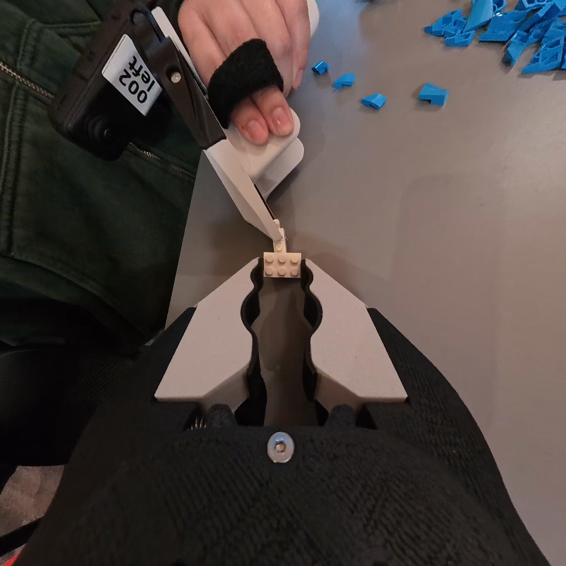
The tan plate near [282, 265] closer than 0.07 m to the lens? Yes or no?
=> No.
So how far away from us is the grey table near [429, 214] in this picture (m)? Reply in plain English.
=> 0.138 m, roughly.
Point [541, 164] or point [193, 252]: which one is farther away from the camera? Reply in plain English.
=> That's point [193, 252].
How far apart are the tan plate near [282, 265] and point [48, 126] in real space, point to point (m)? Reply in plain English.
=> Looks like 0.202 m.
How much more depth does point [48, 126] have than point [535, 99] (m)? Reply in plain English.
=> It's 0.040 m deeper.
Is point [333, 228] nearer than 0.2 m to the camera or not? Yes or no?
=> Yes.
